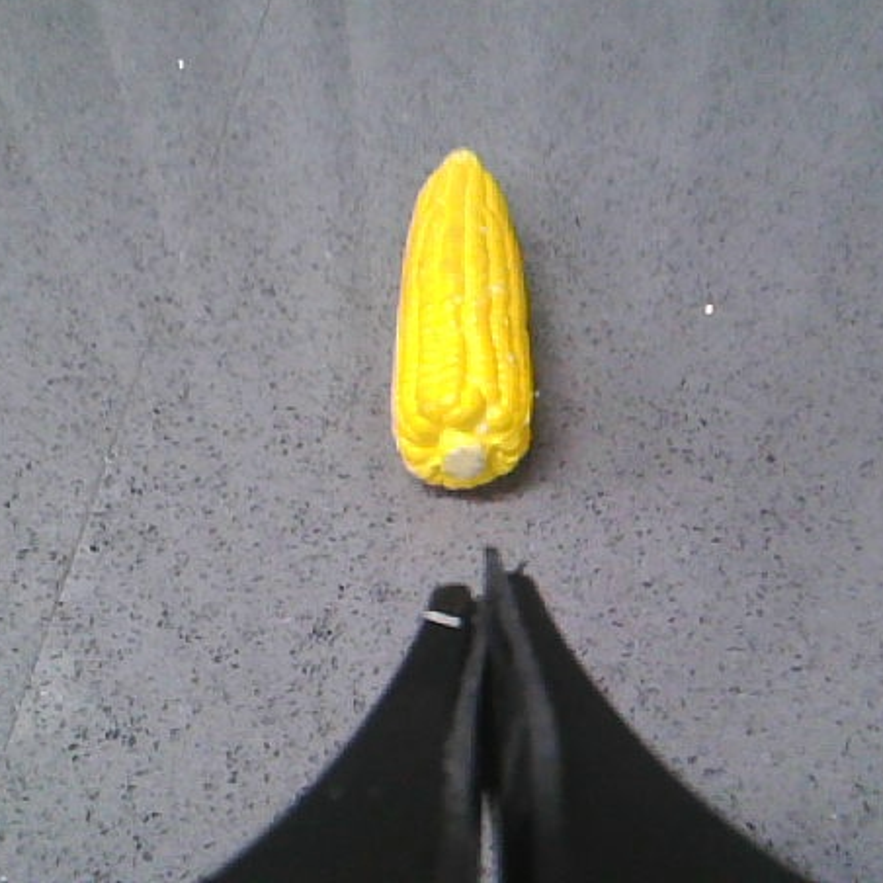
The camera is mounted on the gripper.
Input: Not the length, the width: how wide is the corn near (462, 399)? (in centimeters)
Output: ~4.4 centimeters
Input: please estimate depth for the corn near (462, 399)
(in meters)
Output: ~0.301 meters
